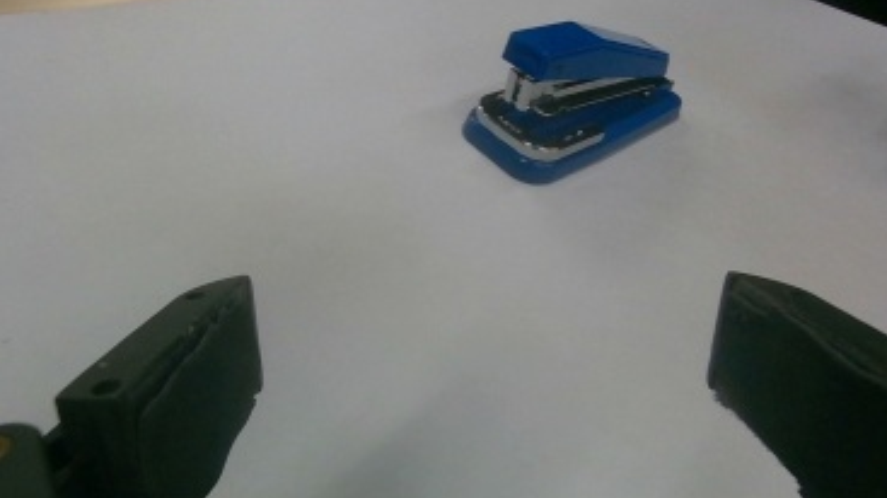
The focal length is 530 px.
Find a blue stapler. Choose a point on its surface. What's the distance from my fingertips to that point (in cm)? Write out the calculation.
Where the fingertips would meet: at (480, 296), depth: about 11.2 cm
Blue stapler: at (588, 97), depth: about 25.6 cm
Forward = object depth - fingertip depth = 25.6 - 11.2 = 14.4 cm
Right of the fingertips: about 6.7 cm
Down from the fingertips: about -8.9 cm
Total distance = sqrt(forward^2 + right^2 + down^2) = sqrt(14.4^2 + 6.7^2 + (-8.9)^2) = 18.2 cm
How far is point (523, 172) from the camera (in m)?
0.243
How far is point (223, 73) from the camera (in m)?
0.276
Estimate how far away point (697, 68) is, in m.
0.360
